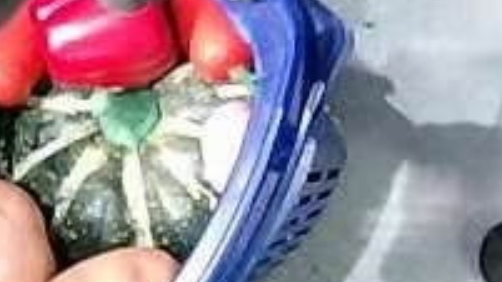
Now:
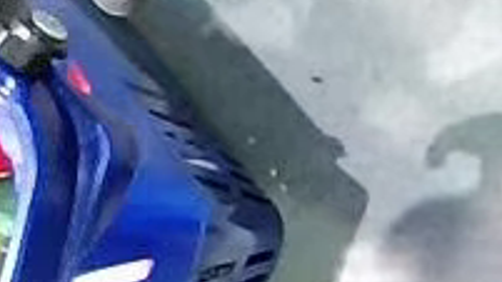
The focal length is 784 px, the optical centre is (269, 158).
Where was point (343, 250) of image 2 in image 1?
[391, 175]
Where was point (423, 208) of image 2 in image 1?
[465, 138]
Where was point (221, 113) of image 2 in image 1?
hidden
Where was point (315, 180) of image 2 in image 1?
[364, 113]
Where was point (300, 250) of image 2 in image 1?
[355, 174]
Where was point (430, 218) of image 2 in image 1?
[471, 147]
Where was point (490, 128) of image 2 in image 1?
out of view
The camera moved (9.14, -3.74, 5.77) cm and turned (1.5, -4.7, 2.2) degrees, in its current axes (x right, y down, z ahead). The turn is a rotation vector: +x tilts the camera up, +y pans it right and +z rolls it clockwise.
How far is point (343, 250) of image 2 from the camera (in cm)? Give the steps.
Match in image 1: (391, 175)
Lens distortion: small
With the camera's turn undone = (391, 175) rotated by (-1.5, 4.7, -2.2) degrees = (459, 190)
Parallax in x = 459 - 343 = 116 px
Pixels from centre = 459 - 269 = 190 px
Depth = (focal length * move right - pixels from centre * move ahead) / parallax = (784 * 9.14 - 190 * 5.77) / 116 = (7165.76 - 1096.3) / 116 = 6069.46 / 116 = 52.3 cm
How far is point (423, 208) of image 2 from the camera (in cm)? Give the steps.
Match in image 1: (465, 138)
Lens distortion: small
With the camera's turn undone = (465, 138) rotated by (-1.5, 4.7, -2.2) degrees = (534, 149)
Parallax in x = 534 - 423 = 111 px
Pixels from centre = 534 - 269 = 265 px
Depth = (focal length * move right - pixels from centre * move ahead) / parallax = (784 * 9.14 - 265 * 5.77) / 111 = (7165.76 - 1529.05) / 111 = 5636.71 / 111 = 50.8 cm
